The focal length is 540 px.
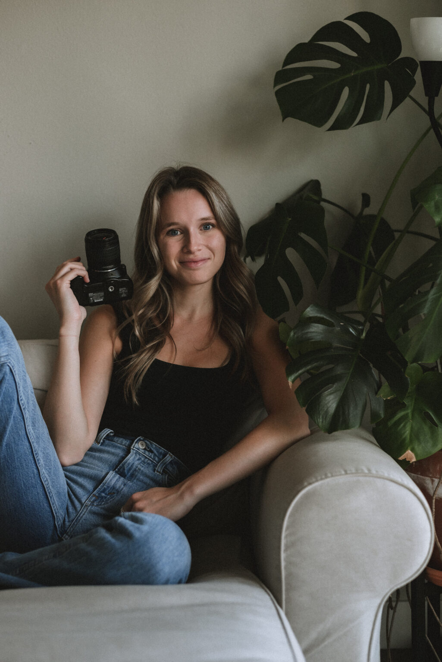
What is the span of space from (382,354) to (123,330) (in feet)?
2.18

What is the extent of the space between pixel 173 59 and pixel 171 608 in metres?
1.40

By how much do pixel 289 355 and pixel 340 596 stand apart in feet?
1.79

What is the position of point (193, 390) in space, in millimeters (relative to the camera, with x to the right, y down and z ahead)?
(-67, 148, 1350)

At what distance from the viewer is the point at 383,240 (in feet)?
4.99

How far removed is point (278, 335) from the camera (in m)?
1.36

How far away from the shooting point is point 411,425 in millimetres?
1078

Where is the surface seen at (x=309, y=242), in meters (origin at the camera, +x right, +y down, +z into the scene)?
(0.27, -0.27, 1.67)

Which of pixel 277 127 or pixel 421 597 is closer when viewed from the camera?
pixel 421 597

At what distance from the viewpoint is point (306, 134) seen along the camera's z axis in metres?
1.60

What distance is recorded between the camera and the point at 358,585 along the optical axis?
94 centimetres

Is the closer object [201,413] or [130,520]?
[130,520]

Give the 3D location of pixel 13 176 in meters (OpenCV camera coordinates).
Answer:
(-0.62, -0.46, 1.63)

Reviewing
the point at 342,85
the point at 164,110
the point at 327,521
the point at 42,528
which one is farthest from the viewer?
the point at 164,110

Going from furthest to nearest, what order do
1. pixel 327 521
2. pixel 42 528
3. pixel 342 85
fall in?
pixel 342 85
pixel 42 528
pixel 327 521

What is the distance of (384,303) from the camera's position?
1113mm

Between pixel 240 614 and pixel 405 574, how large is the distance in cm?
32

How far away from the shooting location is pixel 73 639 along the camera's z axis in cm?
72

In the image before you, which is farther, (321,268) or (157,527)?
(321,268)

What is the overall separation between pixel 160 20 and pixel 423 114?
80cm

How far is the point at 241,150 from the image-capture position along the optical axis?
5.29ft

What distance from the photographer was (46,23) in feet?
4.99

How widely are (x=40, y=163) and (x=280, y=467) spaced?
3.75ft
